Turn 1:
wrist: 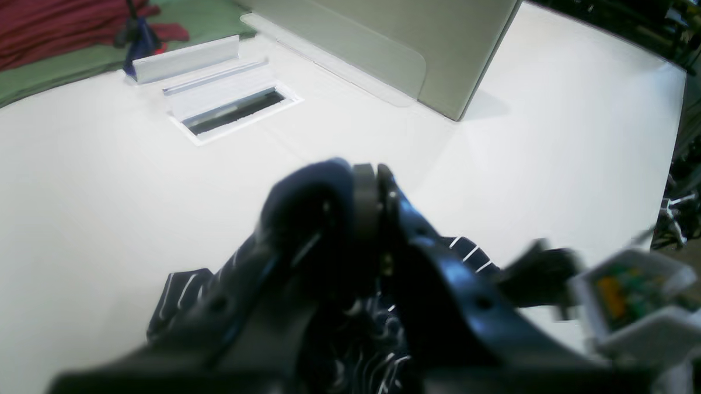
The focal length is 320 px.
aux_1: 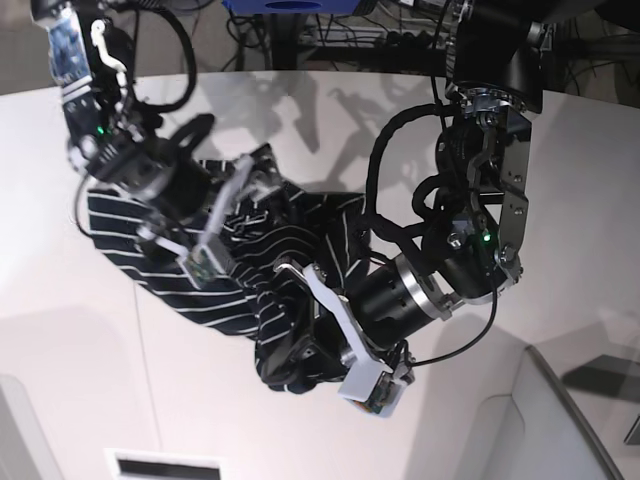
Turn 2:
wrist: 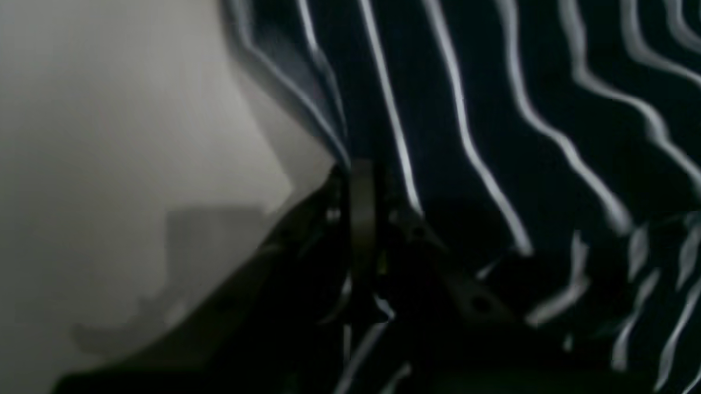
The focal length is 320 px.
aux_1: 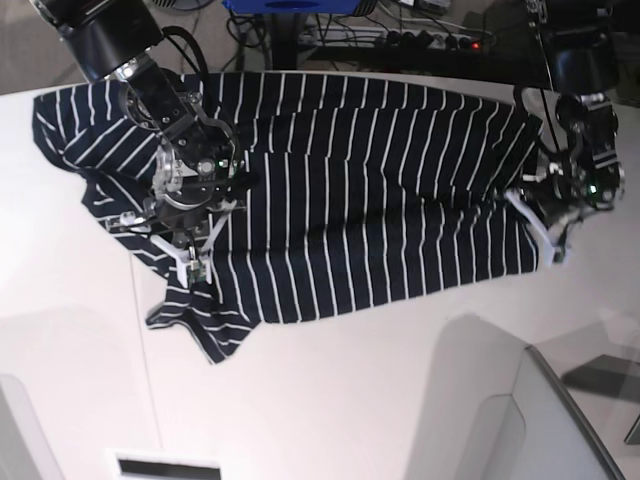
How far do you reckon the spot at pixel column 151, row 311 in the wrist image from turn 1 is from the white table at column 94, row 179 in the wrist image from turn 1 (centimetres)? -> 24 cm.
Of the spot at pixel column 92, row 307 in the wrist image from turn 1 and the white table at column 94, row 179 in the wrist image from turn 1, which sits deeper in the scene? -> The white table at column 94, row 179 in the wrist image from turn 1.
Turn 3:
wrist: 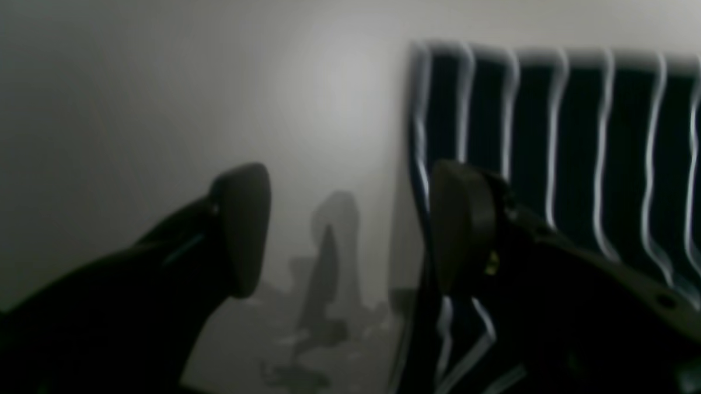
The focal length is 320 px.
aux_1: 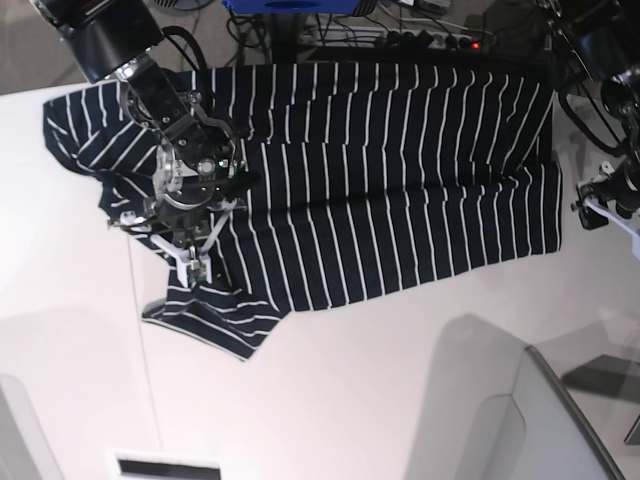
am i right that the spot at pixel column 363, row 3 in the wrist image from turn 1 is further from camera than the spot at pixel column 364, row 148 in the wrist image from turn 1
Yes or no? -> Yes.
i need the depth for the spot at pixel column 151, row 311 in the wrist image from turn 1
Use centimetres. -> 35 cm.
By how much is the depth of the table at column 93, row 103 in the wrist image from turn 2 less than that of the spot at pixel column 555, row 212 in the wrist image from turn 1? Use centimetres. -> 36 cm.
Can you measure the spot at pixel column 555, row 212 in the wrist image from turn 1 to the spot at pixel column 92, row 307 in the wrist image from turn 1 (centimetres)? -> 64 cm.
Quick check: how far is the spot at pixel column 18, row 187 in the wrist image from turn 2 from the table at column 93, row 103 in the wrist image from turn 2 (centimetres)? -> 6 cm.
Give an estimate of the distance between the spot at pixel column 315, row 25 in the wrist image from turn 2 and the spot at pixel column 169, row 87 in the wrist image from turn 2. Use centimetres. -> 7 cm.
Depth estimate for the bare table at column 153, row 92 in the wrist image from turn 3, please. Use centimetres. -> 22 cm.
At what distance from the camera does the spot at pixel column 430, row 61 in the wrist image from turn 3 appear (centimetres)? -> 19 cm.
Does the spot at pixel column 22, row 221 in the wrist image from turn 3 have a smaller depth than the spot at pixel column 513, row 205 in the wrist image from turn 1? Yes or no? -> Yes.
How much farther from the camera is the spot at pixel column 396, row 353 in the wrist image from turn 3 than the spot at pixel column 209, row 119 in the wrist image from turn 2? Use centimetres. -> 6 cm.
